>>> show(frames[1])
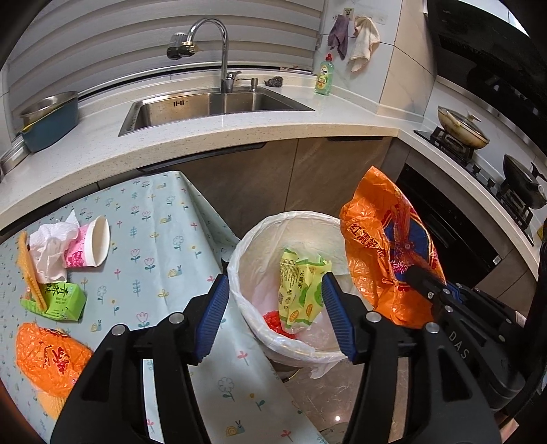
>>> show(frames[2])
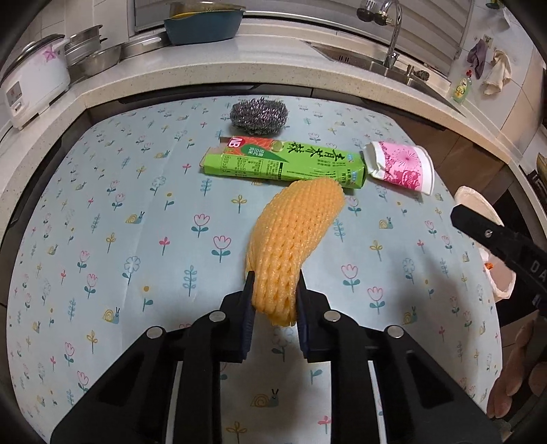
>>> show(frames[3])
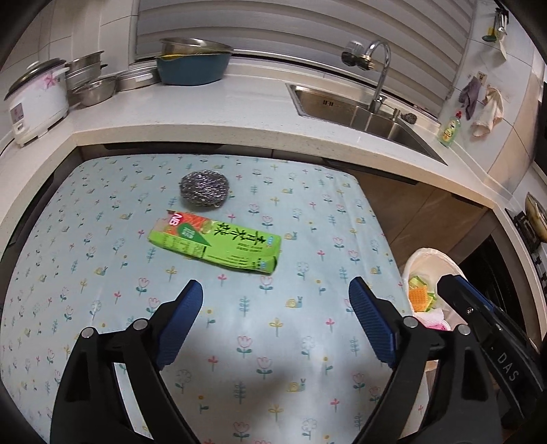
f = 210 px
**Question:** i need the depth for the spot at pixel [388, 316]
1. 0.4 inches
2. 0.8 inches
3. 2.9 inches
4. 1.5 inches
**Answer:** 3. 2.9 inches

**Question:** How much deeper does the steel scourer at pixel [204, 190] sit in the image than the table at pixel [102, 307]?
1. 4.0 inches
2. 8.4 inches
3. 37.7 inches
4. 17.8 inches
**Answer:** 1. 4.0 inches

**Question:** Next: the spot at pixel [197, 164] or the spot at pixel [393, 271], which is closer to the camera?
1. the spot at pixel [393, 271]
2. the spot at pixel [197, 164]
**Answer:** 1. the spot at pixel [393, 271]

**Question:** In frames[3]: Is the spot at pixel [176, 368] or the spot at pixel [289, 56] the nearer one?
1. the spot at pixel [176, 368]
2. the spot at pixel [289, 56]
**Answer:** 1. the spot at pixel [176, 368]

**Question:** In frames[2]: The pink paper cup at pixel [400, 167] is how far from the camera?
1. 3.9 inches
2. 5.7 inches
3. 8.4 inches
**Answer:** 3. 8.4 inches

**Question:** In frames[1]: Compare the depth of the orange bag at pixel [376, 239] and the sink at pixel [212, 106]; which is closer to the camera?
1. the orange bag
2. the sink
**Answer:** 1. the orange bag

